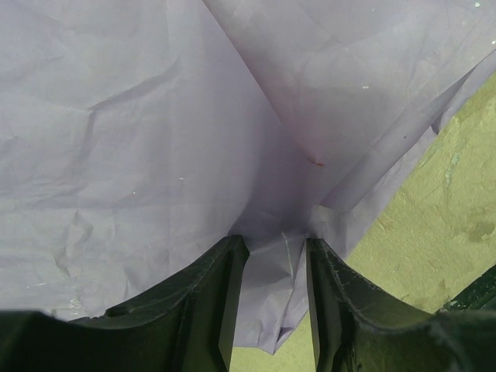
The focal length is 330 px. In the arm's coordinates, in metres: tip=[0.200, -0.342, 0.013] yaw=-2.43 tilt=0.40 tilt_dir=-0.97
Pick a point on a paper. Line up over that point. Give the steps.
Paper: pixel (175, 123)
Going straight down, the gripper lands at: (273, 243)
Offset right in the image ≈ -0.035 m
Offset up in the image ≈ 0.054 m
Image right, in the arm's axes = (cos(yaw), sin(yaw)) = (cos(-2.43), sin(-2.43)) = (-0.757, -0.653)
Image up, in the arm's axes = (-sin(yaw), cos(yaw)) = (0.653, -0.757)
Move = offset right · image right + offset up · image up = -0.035 · (-0.757, -0.653) + 0.054 · (0.653, -0.757) = (0.062, -0.018) m
New position = tip + move = (0.200, -0.342) + (0.062, -0.018) = (0.262, -0.360) m
Distance to move = √(0.062² + (-0.018)²) = 0.065 m
Already lined up (within 0.02 m)? 0.065 ≥ 0.02, so no
